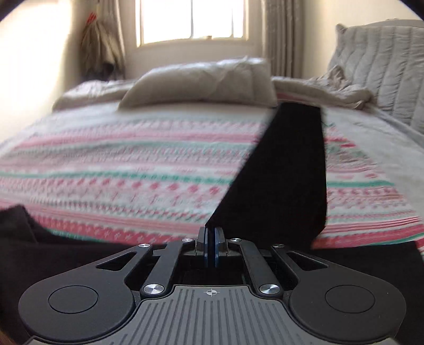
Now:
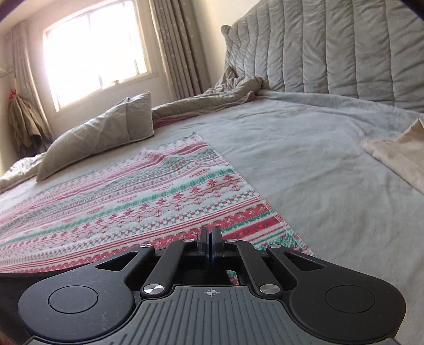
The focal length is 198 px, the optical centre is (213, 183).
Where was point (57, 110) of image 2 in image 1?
[138, 45]
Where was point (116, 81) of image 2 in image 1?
[209, 36]
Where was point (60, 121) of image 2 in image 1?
[138, 56]
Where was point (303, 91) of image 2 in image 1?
[409, 124]
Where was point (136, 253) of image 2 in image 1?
on the gripper
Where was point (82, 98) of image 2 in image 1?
[169, 41]
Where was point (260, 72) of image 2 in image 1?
[371, 86]
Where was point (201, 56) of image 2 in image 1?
[301, 41]
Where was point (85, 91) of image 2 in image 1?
[173, 36]
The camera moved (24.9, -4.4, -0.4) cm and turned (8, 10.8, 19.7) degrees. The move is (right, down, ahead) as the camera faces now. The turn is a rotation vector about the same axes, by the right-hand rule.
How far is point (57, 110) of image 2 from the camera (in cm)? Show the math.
In image 1: (138, 45)
Lens distortion: too large to triangulate
Estimated depth: about 183.8 cm
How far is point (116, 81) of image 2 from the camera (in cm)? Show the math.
In image 1: (209, 36)
Lens distortion: too large to triangulate
Estimated depth: about 201.9 cm
